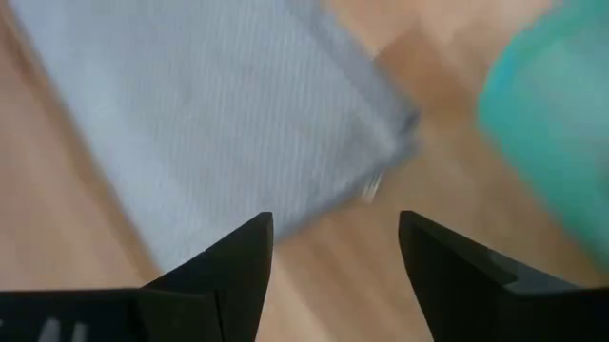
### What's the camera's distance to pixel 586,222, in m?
0.176 m.

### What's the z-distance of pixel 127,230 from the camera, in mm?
230 mm.

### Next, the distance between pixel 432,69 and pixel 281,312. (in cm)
18.7 cm.

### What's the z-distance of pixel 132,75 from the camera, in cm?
24.0 cm.

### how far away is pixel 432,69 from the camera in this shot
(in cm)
19.9 cm.

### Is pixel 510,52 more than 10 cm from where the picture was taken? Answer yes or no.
Yes.

